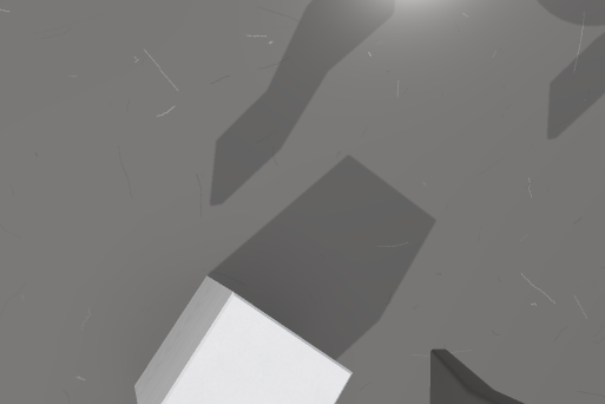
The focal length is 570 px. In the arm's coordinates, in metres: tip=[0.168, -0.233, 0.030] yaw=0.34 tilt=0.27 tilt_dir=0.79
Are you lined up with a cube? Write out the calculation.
Cube: pixel (236, 380)
Going straight down, the gripper lands at: (191, 366)
Error right in the image: about 0.013 m
Error up in the image: about -0.005 m
Image right, in the arm's axes = (cos(yaw), sin(yaw)) = (cos(0.34), sin(0.34)) = (0.943, 0.333)
Image up, in the arm's axes = (-sin(yaw), cos(yaw)) = (-0.333, 0.943)
Move = error right * image right + error up * image up = 0.013 * (0.943, 0.333) + (-0.005) * (-0.333, 0.943) = (0.014, 0.000) m
New position = tip + move = (0.168, -0.233) + (0.014, 0.000) = (0.182, -0.233) m
Distance to move = sqrt(0.014^2 + 0.000^2) = 0.014 m
Lined up (within 0.02 m)? 0.014 < 0.02, so yes
